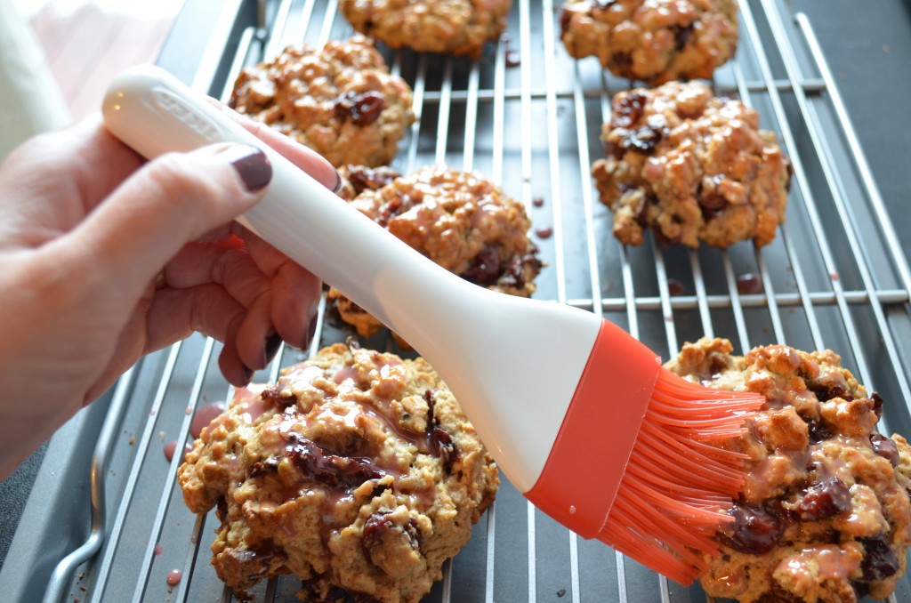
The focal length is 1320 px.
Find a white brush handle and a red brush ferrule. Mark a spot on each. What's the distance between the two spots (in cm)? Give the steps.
White brush handle: at (391, 280), depth ≈ 33.4 cm
Red brush ferrule: at (598, 431), depth ≈ 33.4 cm
Offset in the image plane ≈ 6.5 cm
Depth offset = 33.4 − 33.4 = 0.0 cm
Total distance = √(offset in the image plane² + depth offset²) = √(6.5² + 0.0²) = 6.5 cm
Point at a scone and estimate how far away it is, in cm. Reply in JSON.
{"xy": [446, 228], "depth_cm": 40.5}
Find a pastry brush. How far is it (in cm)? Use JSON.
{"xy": [499, 357], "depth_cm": 33.7}
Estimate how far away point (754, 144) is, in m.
0.440
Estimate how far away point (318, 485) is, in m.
0.348
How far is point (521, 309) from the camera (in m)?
0.341
